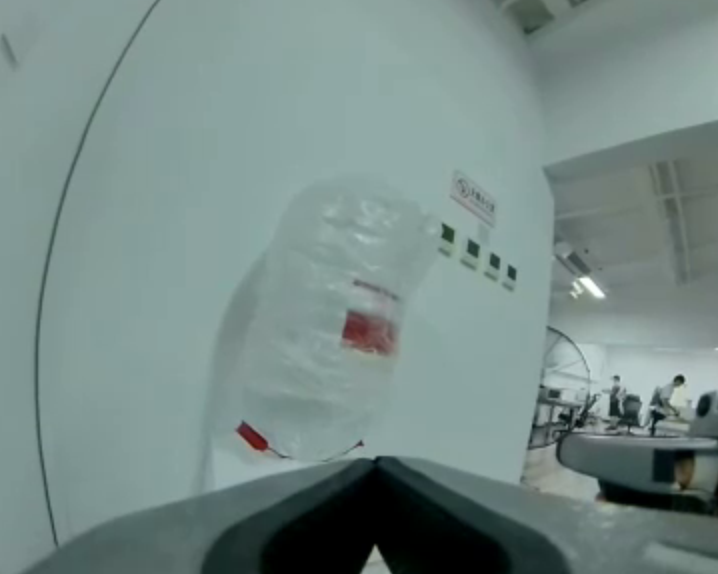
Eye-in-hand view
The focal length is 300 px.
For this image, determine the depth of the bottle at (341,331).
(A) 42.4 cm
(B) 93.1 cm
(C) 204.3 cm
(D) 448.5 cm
A
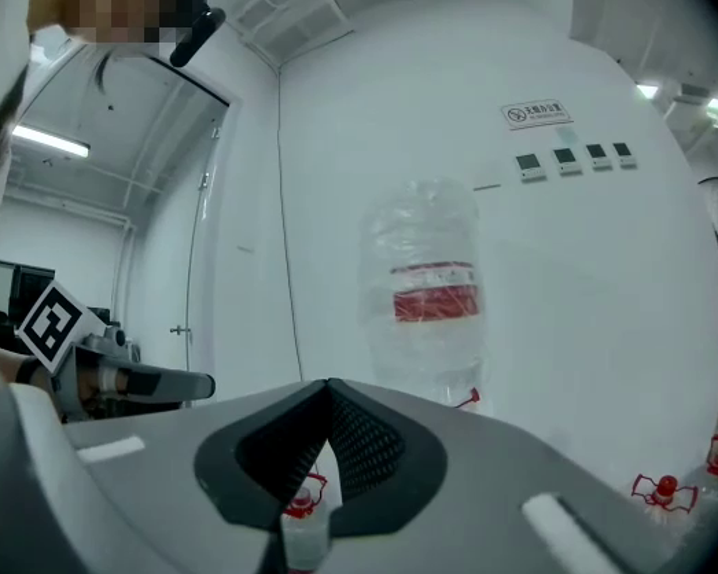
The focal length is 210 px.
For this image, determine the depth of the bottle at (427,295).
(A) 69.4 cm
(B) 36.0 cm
B
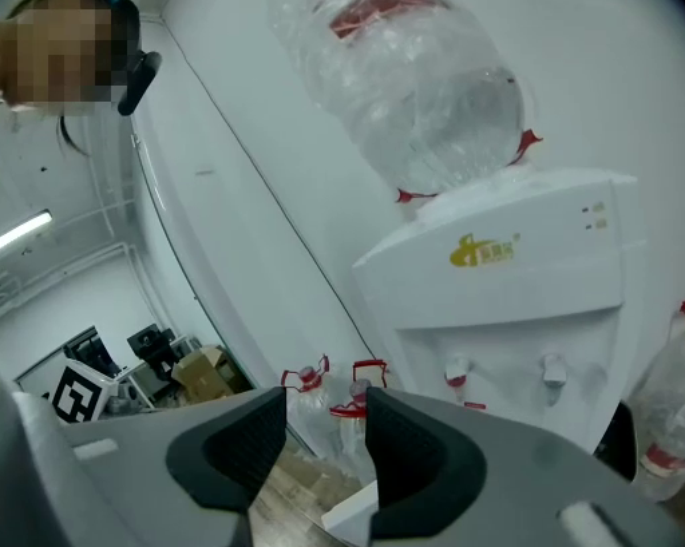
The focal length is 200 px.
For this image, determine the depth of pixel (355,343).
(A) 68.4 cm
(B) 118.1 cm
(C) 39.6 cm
A
